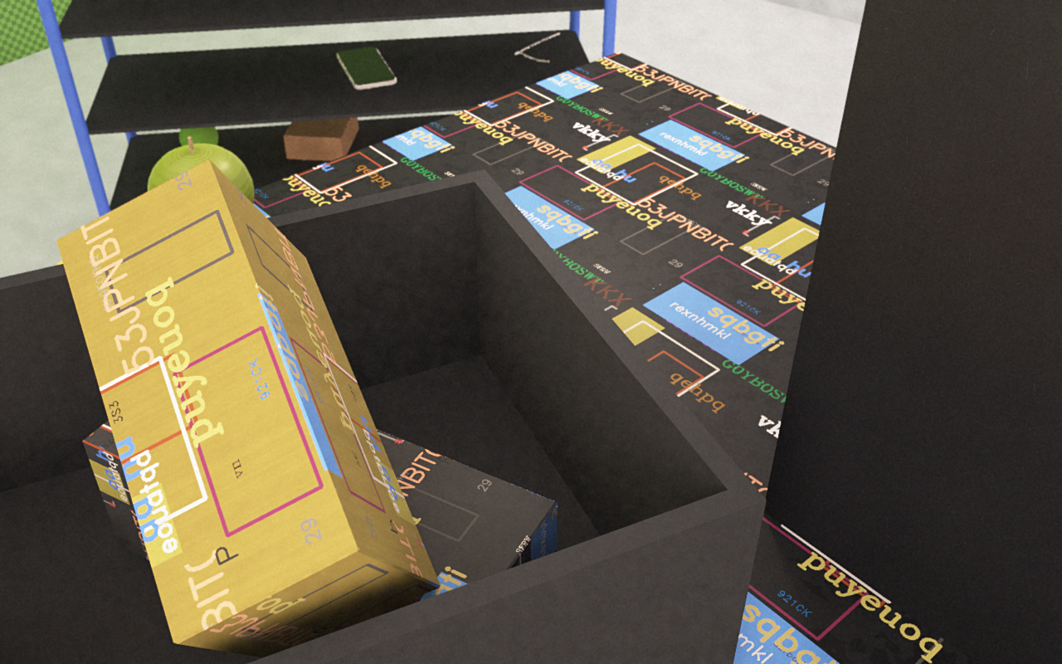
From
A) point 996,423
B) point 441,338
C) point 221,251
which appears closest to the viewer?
point 221,251

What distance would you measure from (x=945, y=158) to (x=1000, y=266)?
0.141ft

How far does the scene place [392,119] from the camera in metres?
2.139

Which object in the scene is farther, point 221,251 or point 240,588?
point 221,251

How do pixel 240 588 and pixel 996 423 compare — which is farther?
pixel 996 423

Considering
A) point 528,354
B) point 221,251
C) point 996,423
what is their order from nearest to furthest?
point 221,251, point 996,423, point 528,354

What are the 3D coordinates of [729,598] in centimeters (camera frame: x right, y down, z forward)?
(7.6, 10.3, 40.9)

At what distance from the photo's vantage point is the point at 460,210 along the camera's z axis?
0.562 m

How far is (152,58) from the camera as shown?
197.1cm

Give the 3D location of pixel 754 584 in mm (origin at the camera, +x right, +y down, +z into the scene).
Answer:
(105, 119, 500)

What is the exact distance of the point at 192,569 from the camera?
1.104ft

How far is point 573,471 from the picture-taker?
531 millimetres

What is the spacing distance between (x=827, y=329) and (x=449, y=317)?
0.747ft

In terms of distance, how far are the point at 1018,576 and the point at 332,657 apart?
27.7 centimetres

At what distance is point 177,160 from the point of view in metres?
0.690

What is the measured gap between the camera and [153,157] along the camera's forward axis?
201.4 centimetres

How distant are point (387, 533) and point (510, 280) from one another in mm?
202

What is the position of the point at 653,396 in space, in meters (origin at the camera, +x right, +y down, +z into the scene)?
(0.049, 0.026, 0.424)

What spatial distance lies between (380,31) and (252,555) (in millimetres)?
2750

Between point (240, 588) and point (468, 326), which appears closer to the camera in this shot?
point (240, 588)

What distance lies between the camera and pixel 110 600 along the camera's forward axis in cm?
48.8

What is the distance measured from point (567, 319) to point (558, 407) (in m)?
0.059

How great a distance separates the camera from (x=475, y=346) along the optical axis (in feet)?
2.041
